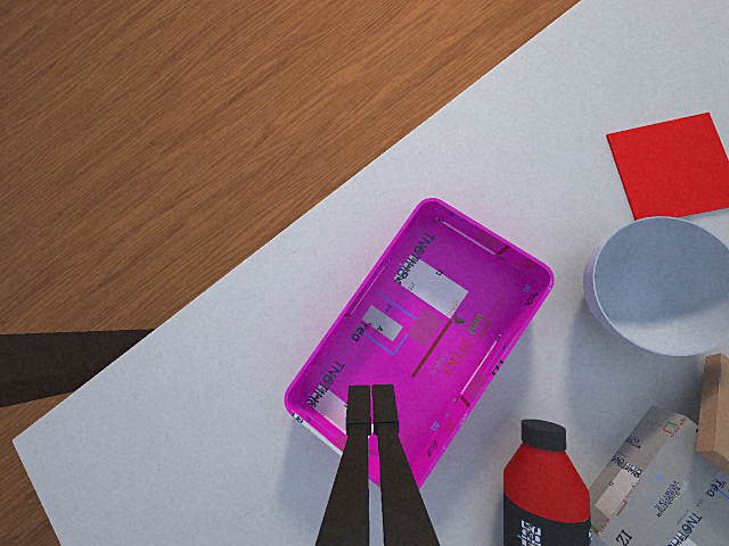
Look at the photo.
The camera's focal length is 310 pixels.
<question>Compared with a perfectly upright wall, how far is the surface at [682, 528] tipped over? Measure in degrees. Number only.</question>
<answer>90</answer>
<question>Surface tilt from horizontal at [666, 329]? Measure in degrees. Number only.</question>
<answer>47</answer>
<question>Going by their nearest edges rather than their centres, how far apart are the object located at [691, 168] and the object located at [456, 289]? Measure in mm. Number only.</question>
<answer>105</answer>
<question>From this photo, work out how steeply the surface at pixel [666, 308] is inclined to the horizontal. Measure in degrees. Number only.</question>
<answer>37</answer>
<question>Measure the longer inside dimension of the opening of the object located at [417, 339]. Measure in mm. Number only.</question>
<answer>207</answer>
